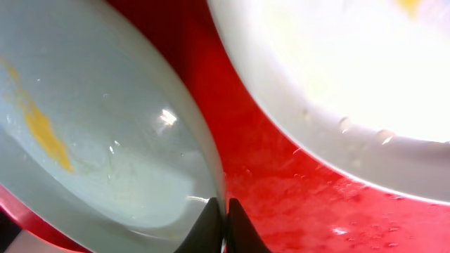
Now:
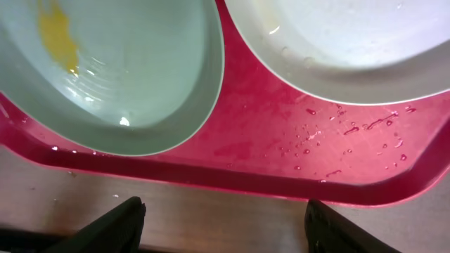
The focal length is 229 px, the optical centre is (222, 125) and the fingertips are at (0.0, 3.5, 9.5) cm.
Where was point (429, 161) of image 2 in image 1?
out of view
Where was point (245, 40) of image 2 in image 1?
[277, 123]
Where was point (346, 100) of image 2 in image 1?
out of view
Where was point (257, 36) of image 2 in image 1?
[298, 111]
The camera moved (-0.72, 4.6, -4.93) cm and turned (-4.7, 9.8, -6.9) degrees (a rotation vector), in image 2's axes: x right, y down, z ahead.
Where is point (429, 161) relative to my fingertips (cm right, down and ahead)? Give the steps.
Same point in image 1: out of view, so can't triangulate
Depth by eye ≈ 18.6 cm
Right of the camera ≈ 17.0 cm
Down from the camera ≈ 3.0 cm
From the fingertips = (right, down, depth) - fingertips = (17.0, 3.0, 18.6) - (0.0, 3.5, 9.5) = (17.0, -0.5, 9.1) cm
Would the fingertips close on that exact spot? no
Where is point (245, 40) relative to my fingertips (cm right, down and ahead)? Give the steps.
Same point in image 1: (277, 123)
Lens distortion: small
With the camera's turn undone = (277, 123) rotated by (4.7, -9.8, 6.9) degrees = (238, 109)
Disparity in y = 109 - 40 = 69 px
Pixels from centre = 109 - 125 = -16 px
Depth = (focal length × move down - pixels from centre × move ahead) / disparity = (229 × 4.6 - (-16) × (-4.93)) / 69 = (1053.4 - 78.88) / 69 = 974.52 / 69 = 14.1 cm
Right of the camera = (x - centre x) × depth / focal length = (245 - 222) × 14.1 / 229 = 1.4 cm
Down from the camera = (y - centre y) × depth / focal length = (40 - 125) × 14.1 / 229 = -5.2 cm
From the fingertips = (right, down, depth) - fingertips = (1.4, -5.2, 14.1) - (0.0, 3.5, 9.5) = (1.4, -8.7, 4.6) cm
Would the fingertips close on that exact spot? no
